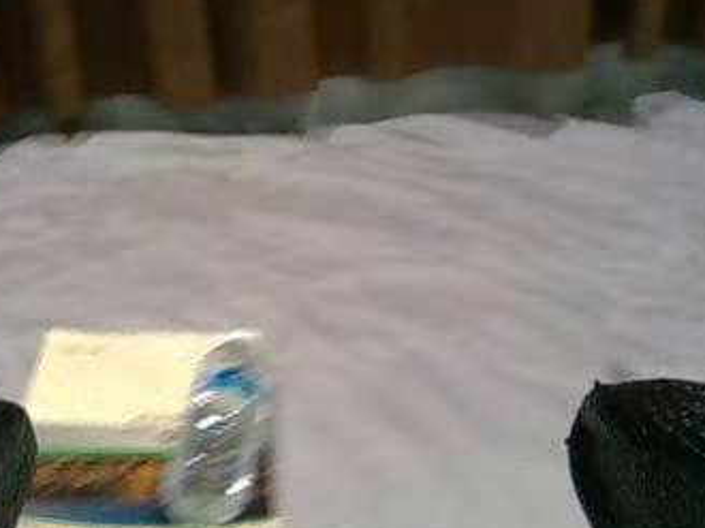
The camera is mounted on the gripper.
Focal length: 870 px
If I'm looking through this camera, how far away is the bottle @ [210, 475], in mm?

586 mm

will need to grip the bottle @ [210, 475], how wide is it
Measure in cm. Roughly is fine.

6 cm

